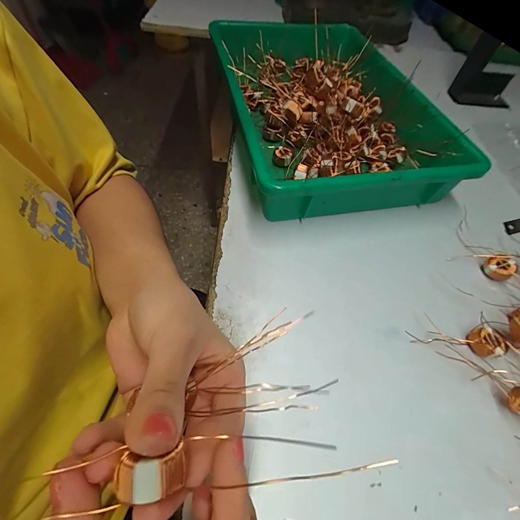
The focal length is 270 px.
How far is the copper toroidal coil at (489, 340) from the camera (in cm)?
22.5
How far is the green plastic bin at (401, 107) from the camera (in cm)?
37.3
